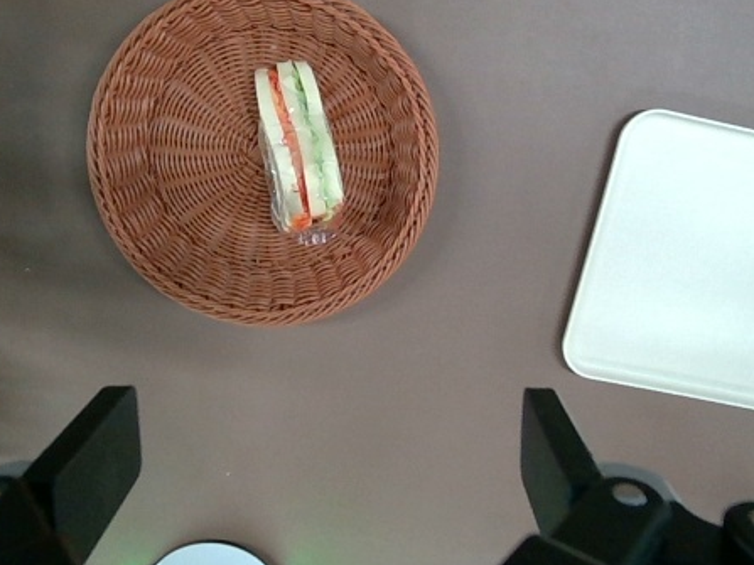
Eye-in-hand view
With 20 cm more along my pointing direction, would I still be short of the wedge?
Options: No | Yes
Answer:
Yes
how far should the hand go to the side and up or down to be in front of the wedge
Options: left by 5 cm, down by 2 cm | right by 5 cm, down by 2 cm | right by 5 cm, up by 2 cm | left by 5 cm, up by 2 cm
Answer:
left by 5 cm, up by 2 cm
